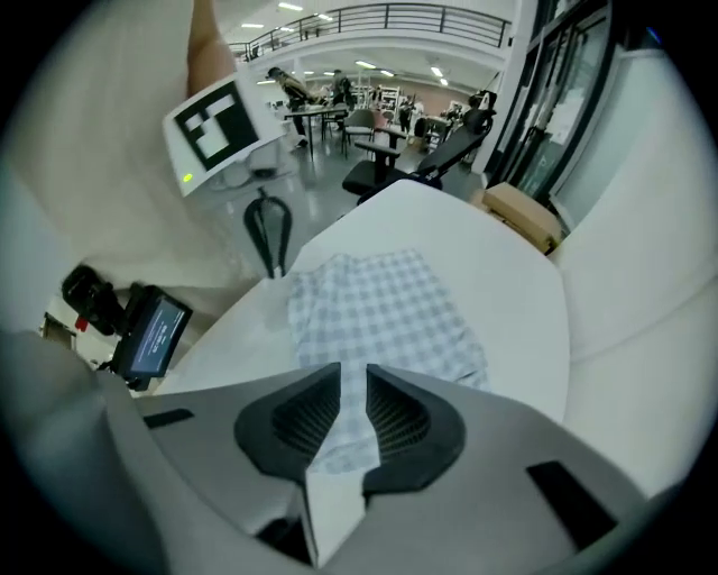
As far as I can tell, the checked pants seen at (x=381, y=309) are 0.24 m from the camera.
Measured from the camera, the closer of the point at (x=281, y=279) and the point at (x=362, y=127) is the point at (x=281, y=279).
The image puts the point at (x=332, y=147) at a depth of 2.78 m.
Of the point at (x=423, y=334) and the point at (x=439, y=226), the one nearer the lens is the point at (x=423, y=334).
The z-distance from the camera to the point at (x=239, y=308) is 0.22 m.
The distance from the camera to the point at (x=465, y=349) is 0.20 m.
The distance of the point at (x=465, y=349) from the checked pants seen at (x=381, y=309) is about 0.13 m.
